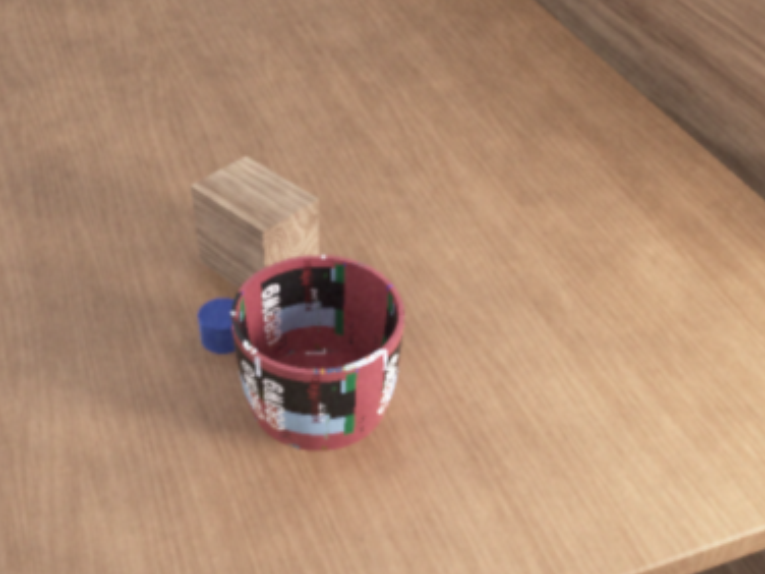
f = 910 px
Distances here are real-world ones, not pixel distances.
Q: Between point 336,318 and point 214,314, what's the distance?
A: roughly 8.5 centimetres
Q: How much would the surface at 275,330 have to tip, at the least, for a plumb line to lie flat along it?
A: roughly 7°
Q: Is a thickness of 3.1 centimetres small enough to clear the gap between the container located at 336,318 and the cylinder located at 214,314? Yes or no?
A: no
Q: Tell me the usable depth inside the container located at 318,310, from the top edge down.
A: roughly 7.7 centimetres
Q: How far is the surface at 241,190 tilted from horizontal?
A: roughly 0°
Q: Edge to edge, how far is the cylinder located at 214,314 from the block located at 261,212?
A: roughly 2.6 centimetres
